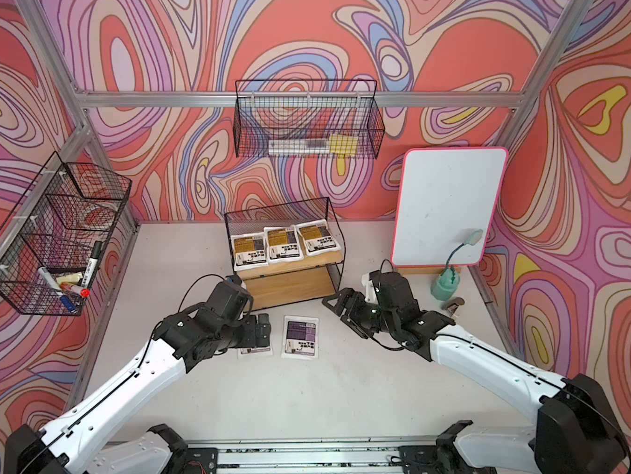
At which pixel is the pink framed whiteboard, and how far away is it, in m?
(439, 204), 0.963 m
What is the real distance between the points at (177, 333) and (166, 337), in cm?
2.0
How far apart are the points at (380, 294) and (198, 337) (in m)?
0.353
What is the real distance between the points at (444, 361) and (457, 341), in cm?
4.5
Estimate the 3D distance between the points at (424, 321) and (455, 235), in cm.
50.2
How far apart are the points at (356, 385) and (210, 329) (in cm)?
48.0
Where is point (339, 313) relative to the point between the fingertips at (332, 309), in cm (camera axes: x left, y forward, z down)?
-0.2, -9.0, -0.6
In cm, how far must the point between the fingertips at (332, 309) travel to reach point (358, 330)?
9.5
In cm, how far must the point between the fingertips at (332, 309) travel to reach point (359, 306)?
10.3
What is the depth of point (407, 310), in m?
0.649
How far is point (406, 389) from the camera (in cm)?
86.1
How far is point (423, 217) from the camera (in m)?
0.978
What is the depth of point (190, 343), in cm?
51.2
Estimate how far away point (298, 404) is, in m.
0.839
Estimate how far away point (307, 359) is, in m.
0.905
